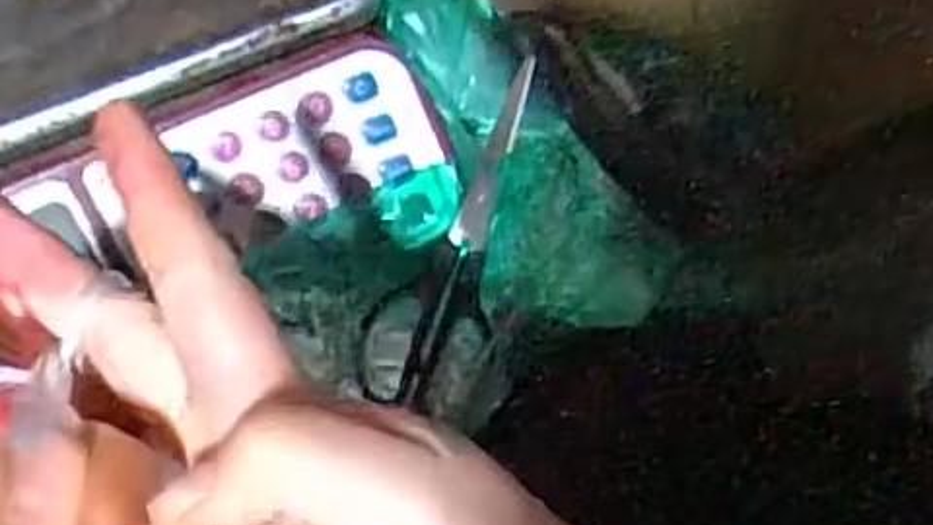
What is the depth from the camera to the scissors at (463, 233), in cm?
46.5
